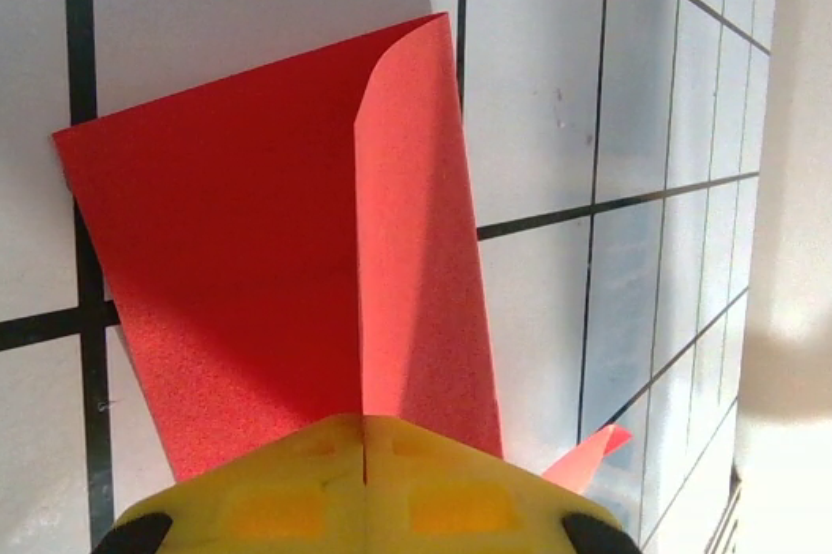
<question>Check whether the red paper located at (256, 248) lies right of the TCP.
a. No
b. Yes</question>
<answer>a.</answer>
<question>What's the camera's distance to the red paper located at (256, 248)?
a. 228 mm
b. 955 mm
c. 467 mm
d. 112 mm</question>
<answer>d.</answer>
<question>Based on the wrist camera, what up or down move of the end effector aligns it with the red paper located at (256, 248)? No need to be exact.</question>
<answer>18 mm up</answer>
